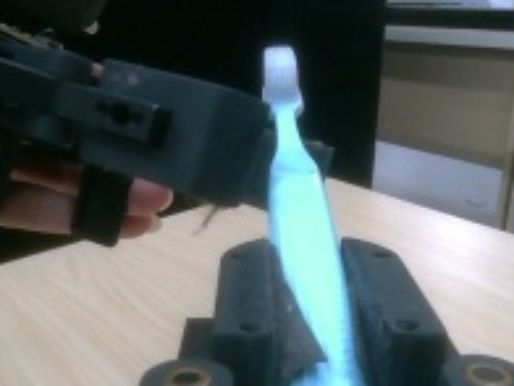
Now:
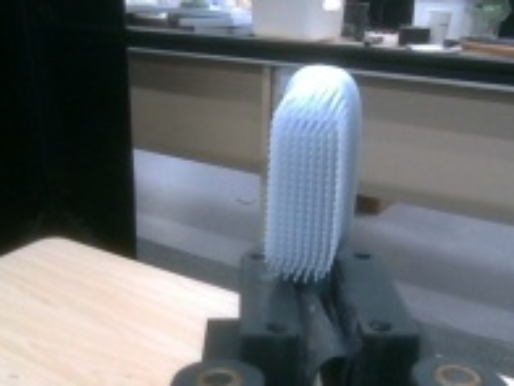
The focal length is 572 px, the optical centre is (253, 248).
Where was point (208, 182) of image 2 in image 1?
[436, 182]
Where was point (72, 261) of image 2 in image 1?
[341, 194]
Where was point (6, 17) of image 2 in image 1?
[274, 1]
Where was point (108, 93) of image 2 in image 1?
[360, 72]
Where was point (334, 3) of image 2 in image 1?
out of view
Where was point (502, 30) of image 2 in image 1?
out of view
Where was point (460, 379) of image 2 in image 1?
on the gripper
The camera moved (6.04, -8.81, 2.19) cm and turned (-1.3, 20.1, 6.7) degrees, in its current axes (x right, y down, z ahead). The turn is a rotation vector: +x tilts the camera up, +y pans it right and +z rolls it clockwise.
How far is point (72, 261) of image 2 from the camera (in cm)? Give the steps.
Same point in image 1: (341, 194)
Lens distortion: small
Without the rotation = (341, 194) rotated by (1.3, -20.1, -6.7) degrees = (131, 182)
Disparity in y = 182 - 261 = -79 px
Pixels from centre = 182 - 248 = -66 px
Depth = (focal length * move down - pixels from centre * move ahead) / disparity = (572 * (-8.81) - (-66) * 2.19) / (-79) = (-5039.32 - (-144.54)) / (-79) = -4894.78 / (-79) = 62.0 cm
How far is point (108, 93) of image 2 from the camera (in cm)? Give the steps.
Same point in image 1: (360, 72)
Lens distortion: small
Without the rotation = (360, 72) rotated by (1.3, -20.1, -6.7) degrees = (135, 58)
Disparity in y = 58 - 93 = -35 px
Pixels from centre = 58 - 248 = -190 px
Depth = (focal length * move down - pixels from centre * move ahead) / disparity = (572 * (-8.81) - (-190) * 2.19) / (-35) = (-5039.32 - (-416.1)) / (-35) = -4623.22 / (-35) = 132.1 cm
